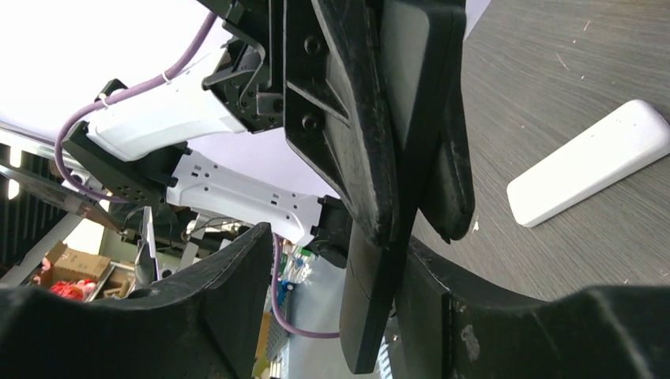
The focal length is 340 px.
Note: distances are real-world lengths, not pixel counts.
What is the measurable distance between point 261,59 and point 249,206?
247 millimetres

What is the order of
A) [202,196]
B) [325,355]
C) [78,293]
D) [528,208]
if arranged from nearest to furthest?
[528,208], [202,196], [325,355], [78,293]

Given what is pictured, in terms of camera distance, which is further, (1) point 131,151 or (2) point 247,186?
(2) point 247,186

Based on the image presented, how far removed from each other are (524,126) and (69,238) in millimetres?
4199

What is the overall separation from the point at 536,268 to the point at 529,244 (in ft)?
0.085

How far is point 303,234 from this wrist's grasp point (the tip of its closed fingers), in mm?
313

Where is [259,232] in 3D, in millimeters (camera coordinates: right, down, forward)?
(-28, 15, 125)

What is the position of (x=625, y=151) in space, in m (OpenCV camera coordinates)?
(0.223, -0.030, 0.261)

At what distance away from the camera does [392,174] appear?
0.088 m

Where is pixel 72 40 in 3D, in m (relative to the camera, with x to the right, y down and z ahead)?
(-0.492, -0.279, 0.628)

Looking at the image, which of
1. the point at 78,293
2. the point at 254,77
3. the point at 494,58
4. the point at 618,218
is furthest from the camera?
the point at 78,293

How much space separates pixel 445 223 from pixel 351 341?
78 mm

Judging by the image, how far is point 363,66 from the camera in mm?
93

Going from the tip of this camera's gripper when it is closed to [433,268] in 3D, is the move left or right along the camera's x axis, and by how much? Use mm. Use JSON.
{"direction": "right", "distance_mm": 29}

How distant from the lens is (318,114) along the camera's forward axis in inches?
5.39

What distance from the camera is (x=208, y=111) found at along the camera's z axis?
28.8 cm

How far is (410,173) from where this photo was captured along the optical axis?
9.2 centimetres

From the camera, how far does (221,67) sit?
266 mm

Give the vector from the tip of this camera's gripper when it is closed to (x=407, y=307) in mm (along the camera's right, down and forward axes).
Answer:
(23, 17, -51)

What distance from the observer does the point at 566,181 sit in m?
0.297

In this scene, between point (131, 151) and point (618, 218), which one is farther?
point (131, 151)

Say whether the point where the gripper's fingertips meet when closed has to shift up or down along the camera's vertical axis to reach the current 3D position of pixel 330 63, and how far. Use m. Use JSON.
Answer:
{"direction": "up", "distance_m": 0.064}

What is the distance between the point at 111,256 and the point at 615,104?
4.198m

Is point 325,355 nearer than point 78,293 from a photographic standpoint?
Yes

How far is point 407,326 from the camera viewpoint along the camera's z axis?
99 mm

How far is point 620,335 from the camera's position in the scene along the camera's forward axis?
1.23 inches

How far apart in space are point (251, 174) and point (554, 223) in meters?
0.649
